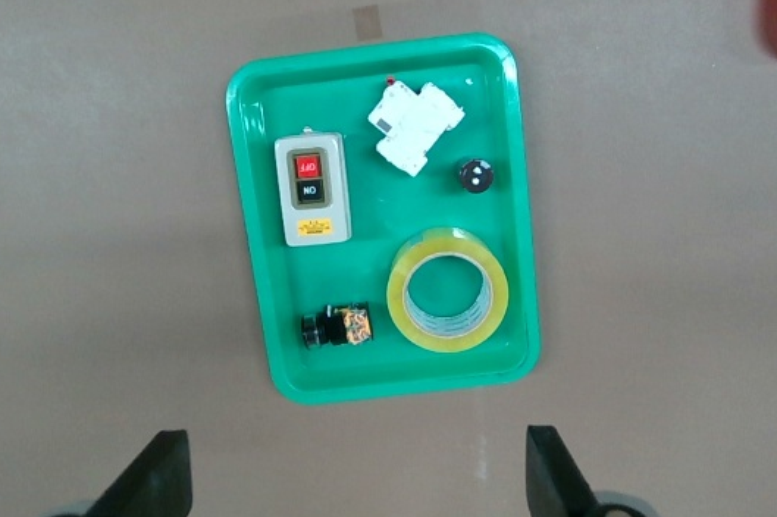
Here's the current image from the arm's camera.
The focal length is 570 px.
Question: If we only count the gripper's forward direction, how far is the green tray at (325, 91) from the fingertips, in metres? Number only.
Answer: 0.387

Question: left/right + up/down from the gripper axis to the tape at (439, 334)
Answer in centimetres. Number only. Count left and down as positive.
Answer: [-5.0, 7.4]

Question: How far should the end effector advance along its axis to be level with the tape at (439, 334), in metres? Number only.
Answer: 0.366

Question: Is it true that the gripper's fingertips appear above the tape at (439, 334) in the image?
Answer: no

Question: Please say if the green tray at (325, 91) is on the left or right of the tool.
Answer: left

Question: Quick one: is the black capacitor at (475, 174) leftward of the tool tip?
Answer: no

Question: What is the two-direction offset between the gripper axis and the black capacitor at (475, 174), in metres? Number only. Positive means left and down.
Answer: [-0.078, -0.076]

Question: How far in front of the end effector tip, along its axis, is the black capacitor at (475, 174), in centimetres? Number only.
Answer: 34.4

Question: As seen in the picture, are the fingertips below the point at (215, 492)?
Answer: no

